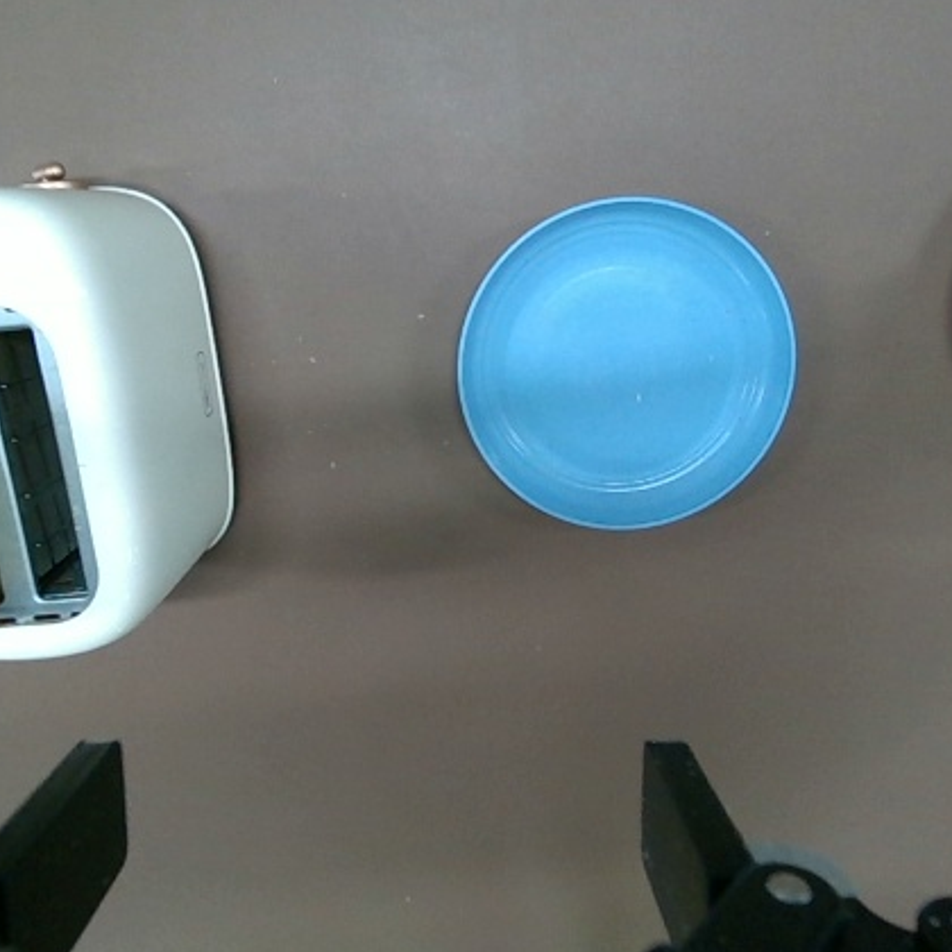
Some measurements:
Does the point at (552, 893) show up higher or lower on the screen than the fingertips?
Lower.
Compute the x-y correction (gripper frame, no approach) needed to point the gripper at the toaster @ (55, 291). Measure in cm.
Left by 15.9 centimeters, up by 10.2 centimeters.
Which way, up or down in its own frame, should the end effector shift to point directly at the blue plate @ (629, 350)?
Up.
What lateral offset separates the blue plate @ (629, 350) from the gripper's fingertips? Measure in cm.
Right by 12.2 centimeters.
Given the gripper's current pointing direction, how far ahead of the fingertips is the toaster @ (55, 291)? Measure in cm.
22.7 centimeters.
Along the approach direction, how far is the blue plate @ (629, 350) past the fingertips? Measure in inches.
14.8 inches.
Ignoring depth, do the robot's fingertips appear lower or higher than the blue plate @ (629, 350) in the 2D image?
Lower.
